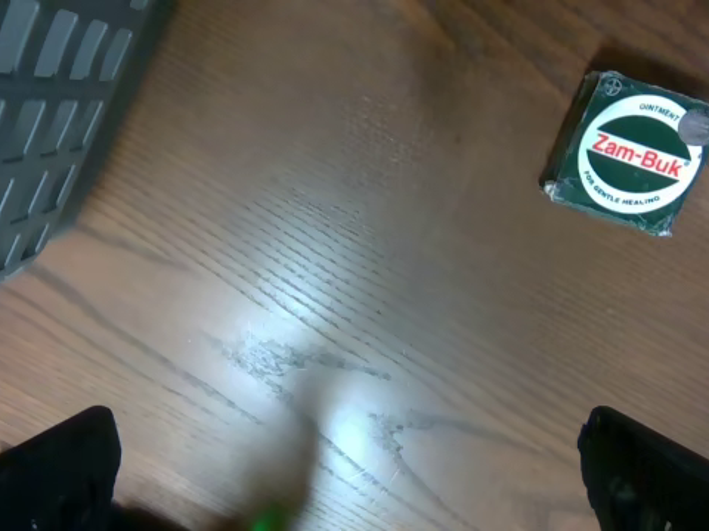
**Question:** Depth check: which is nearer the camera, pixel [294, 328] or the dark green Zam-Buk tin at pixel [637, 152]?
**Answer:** the dark green Zam-Buk tin at pixel [637, 152]

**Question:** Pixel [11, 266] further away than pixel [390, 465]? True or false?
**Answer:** false

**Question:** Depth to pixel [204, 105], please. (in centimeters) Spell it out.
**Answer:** twenty-seven centimetres

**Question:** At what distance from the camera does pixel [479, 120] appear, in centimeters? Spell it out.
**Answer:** twenty-six centimetres

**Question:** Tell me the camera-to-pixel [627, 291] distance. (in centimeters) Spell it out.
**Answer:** twenty-seven centimetres

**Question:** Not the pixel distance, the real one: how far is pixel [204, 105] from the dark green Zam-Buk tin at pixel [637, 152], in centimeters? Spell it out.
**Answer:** twenty-three centimetres

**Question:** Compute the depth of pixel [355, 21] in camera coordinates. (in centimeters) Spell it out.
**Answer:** twenty-five centimetres

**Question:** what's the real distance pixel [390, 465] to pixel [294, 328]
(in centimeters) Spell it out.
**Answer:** eleven centimetres

